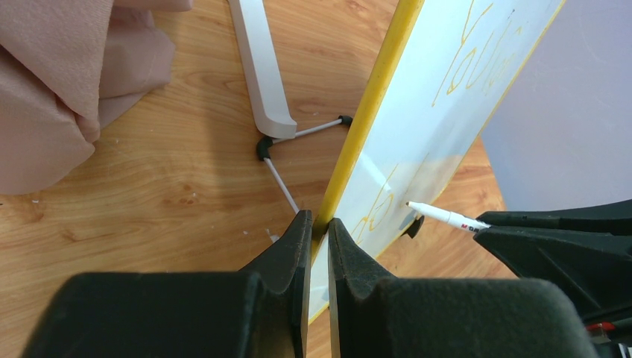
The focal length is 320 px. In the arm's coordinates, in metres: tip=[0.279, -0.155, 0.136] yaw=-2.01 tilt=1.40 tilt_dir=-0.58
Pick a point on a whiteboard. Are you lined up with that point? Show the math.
Whiteboard: at (459, 44)
Going straight down, the gripper lands at: (209, 266)
Error right in the picture ≈ 0.021 m
Error up in the picture ≈ 0.072 m
Picture right, in the arm's axes = (cos(yaw), sin(yaw)) = (cos(-2.01), sin(-2.01)) = (-0.425, -0.905)
Picture up, in the arm's axes = (-sin(yaw), cos(yaw)) = (0.905, -0.425)
Move = error right * picture right + error up * picture up = 0.021 * (-0.425, -0.905) + 0.072 * (0.905, -0.425) = (0.056, -0.050) m
Target = tip + move = (0.279, -0.155) + (0.056, -0.050) = (0.335, -0.205) m
Distance to move = sqrt(0.056^2 + (-0.050)^2) = 0.075 m
Lined up (within 0.02 m)? 0.075 >= 0.02, so no
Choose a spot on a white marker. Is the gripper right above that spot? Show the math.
White marker: at (454, 219)
Going straight down, the gripper lands at: (209, 266)
Error right in the picture ≈ 0.117 m
Error up in the picture ≈ 0.029 m
Picture right, in the arm's axes = (cos(yaw), sin(yaw)) = (cos(-2.01), sin(-2.01)) = (-0.425, -0.905)
Picture up, in the arm's axes = (-sin(yaw), cos(yaw)) = (0.905, -0.425)
Move = error right * picture right + error up * picture up = 0.117 * (-0.425, -0.905) + 0.029 * (0.905, -0.425) = (-0.023, -0.118) m
Target = tip + move = (0.279, -0.155) + (-0.023, -0.118) = (0.256, -0.273) m
Distance to move = sqrt((-0.023)^2 + (-0.118)^2) = 0.120 m
Lined up (within 0.02 m)? 0.120 >= 0.02, so no
